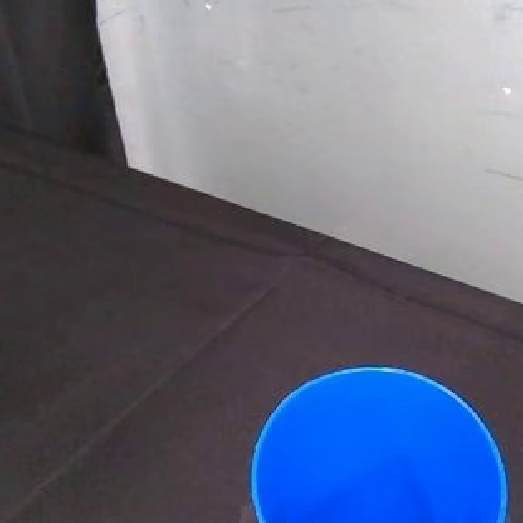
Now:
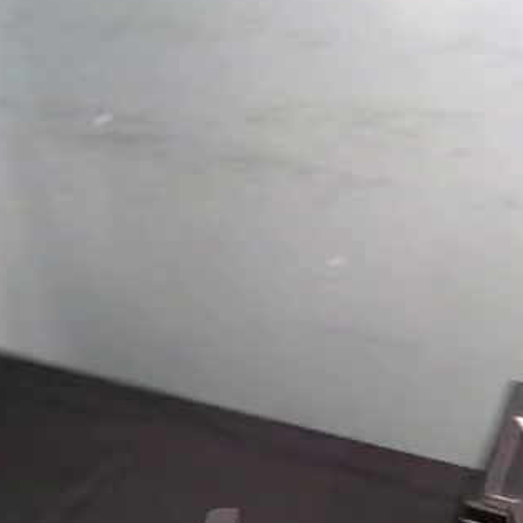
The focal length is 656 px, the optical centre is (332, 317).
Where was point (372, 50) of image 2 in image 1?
out of view
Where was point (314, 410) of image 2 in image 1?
[460, 258]
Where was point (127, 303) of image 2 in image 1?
[269, 128]
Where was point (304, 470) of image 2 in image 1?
[456, 329]
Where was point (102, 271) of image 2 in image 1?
[245, 91]
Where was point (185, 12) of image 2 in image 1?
out of view
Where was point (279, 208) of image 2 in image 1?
[445, 23]
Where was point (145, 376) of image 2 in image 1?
[284, 207]
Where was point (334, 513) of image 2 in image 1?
[487, 381]
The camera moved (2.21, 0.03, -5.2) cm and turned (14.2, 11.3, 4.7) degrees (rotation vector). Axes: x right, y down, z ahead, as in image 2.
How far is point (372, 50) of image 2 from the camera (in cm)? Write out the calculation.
Same point in image 1: out of view, so can't triangulate
Estimated depth ≈ 65.1 cm
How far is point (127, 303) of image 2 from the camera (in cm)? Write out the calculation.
Same point in image 1: (269, 128)
Lens distortion: small
Without the rotation = (269, 128) rotated by (-14.2, -11.3, -4.7) degrees = (130, 303)
Parallax in x = 130 - 127 = 3 px, too small to triangulate
Estimated depth ≈ 90.9 cm
